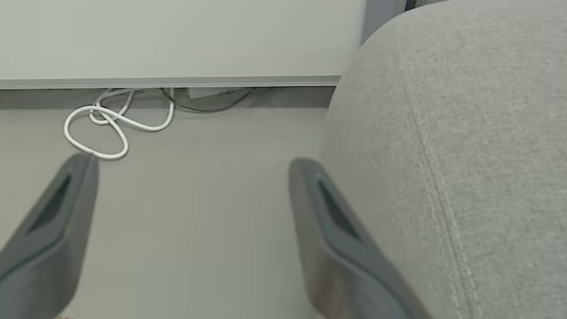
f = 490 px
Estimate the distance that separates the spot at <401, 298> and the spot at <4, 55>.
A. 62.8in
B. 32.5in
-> B. 32.5in
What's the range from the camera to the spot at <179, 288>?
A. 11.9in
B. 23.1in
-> B. 23.1in
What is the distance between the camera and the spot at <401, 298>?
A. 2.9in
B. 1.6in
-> A. 2.9in
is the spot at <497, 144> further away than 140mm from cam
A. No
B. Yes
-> B. Yes
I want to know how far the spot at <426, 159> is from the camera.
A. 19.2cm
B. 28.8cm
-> B. 28.8cm
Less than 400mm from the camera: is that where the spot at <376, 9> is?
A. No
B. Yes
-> A. No
